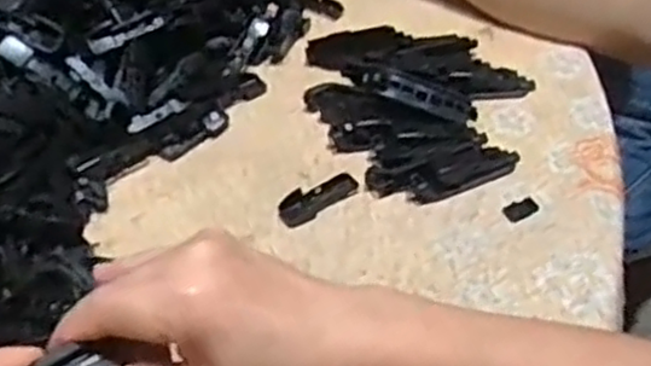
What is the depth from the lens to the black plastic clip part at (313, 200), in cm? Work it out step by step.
Edge pixels: (279, 219), (351, 175)
Physical size parallel to the image plane ≈ 5.1 cm
Size in pixels = √((351 - 279)² + (219 - 175)²) = 84 px
Focal length ≈ 810 px
Depth = focal length · physical size / size in pixels = 810 · 5.1 / 84 = 49.2 cm
